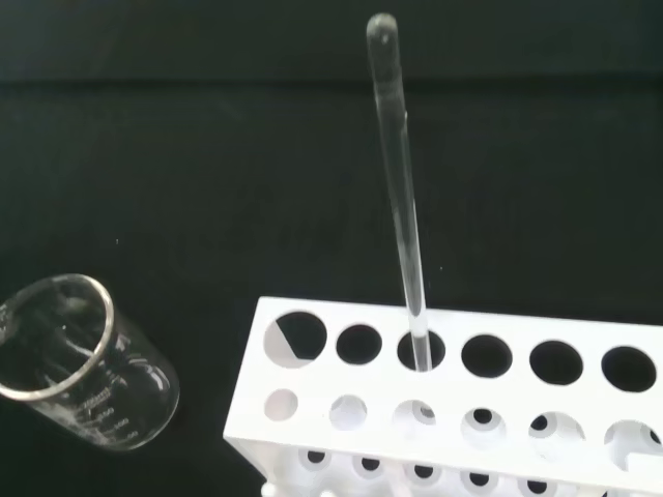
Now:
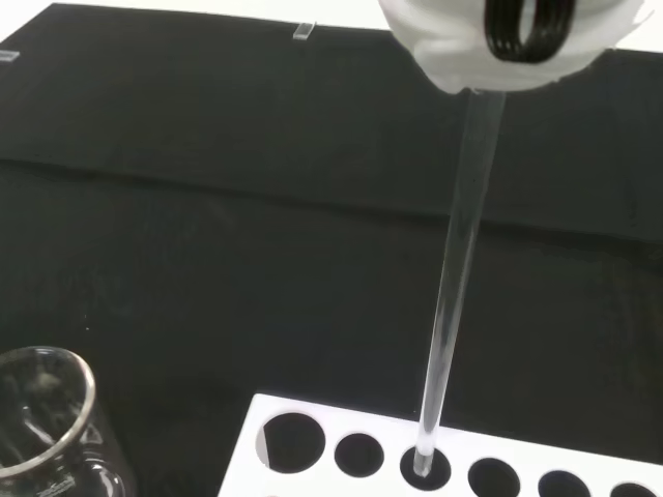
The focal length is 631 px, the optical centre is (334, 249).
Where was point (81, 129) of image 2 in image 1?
[80, 35]
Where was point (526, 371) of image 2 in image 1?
[542, 232]
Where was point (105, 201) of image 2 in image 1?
[114, 109]
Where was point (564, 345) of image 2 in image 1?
[582, 201]
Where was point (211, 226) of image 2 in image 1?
[219, 122]
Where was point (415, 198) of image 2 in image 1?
[425, 60]
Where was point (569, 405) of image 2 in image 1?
[585, 262]
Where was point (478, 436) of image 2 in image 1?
[472, 315]
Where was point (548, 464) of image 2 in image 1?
[540, 335]
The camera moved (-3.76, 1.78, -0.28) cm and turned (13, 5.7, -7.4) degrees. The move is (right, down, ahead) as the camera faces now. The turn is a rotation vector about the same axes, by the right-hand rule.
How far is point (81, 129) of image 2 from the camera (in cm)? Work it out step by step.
Match in image 1: (80, 35)
Lens distortion: small
Corrected for the turn = (80, 35) rotated by (-13, -5.7, 7.4) degrees = (41, 146)
Parallax in x = 41 − 81 = -40 px
Pixels from centre = 41 − 334 = -293 px
Depth = (focal length × move right − pixels from centre × move ahead) / parallax = (631 × (-3.76) − (-293) × (-0.28)) / (-40) = (-2372.56 − 82.04) / (-40) = -2454.6 / (-40) = 61.4 cm
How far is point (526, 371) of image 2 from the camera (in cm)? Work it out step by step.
Match in image 1: (542, 232)
Lens distortion: small
Corrected for the turn = (542, 232) rotated by (-13, -5.7, 7.4) degrees = (470, 398)
Parallax in x = 470 − 526 = -56 px
Pixels from centre = 470 − 334 = 136 px
Depth = (focal length × move right − pixels from centre × move ahead) / parallax = (631 × (-3.76) − 136 × (-0.28)) / (-56) = (-2372.56 − (-38.08)) / (-56) = -2334.48 / (-56) = 41.7 cm
